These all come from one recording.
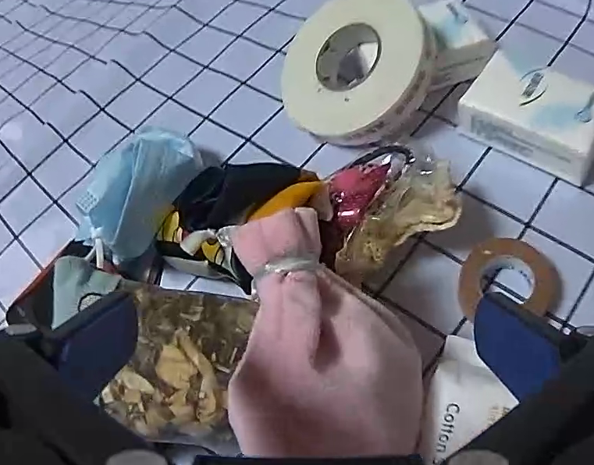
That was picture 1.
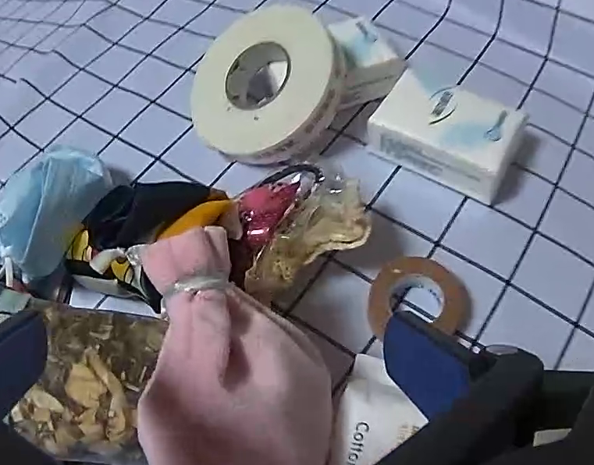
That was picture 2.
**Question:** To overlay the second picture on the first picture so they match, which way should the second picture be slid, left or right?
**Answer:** Right.

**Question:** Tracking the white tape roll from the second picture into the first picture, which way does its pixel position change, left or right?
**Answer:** Right.

